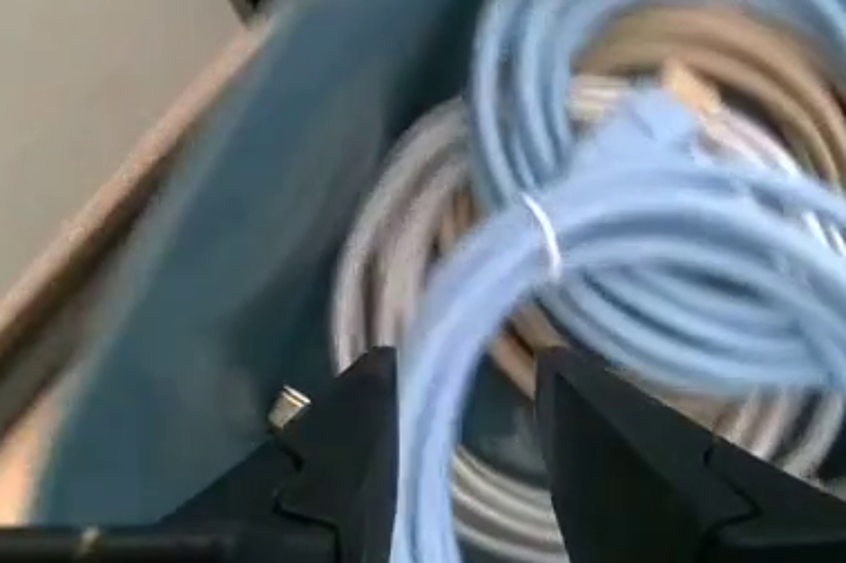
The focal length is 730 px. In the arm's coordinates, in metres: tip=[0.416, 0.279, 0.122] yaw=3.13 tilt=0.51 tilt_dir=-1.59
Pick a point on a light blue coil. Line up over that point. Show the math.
Light blue coil: at (427, 421)
Spot straight below the gripper: (447, 369)
Error right in the image: about -0.005 m
Error up in the image: about -0.010 m
Image right, in the arm's axes = (cos(yaw), sin(yaw)) = (cos(3.13), sin(3.13)) = (-1.000, 0.012)
Image up, in the arm's axes = (-sin(yaw), cos(yaw)) = (-0.012, -1.000)
Move = error right * image right + error up * image up = -0.005 * (-1.000, 0.012) + (-0.010) * (-0.012, -1.000) = (0.005, 0.010) m
Target = tip + move = (0.416, 0.279) + (0.005, 0.010) = (0.421, 0.289) m
Length of the move = sqrt(0.005^2 + 0.010^2) = 0.011 m
Already lined up (within 0.02 m)? 0.011 < 0.02, so yes
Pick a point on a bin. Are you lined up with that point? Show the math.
Bin: at (237, 215)
Spot straight below the gripper: (447, 369)
Error right in the image: about -0.040 m
Error up in the image: about 0.029 m
Image right, in the arm's axes = (cos(yaw), sin(yaw)) = (cos(3.13), sin(3.13)) = (-1.000, 0.012)
Image up, in the arm's axes = (-sin(yaw), cos(yaw)) = (-0.012, -1.000)
Move = error right * image right + error up * image up = -0.040 * (-1.000, 0.012) + 0.029 * (-0.012, -1.000) = (0.040, -0.029) m
Target = tip + move = (0.416, 0.279) + (0.040, -0.029) = (0.456, 0.250) m
Length of the move = sqrt(0.040^2 + (-0.029)^2) = 0.049 m
Lined up (within 0.02 m)? 0.049 >= 0.02, so no
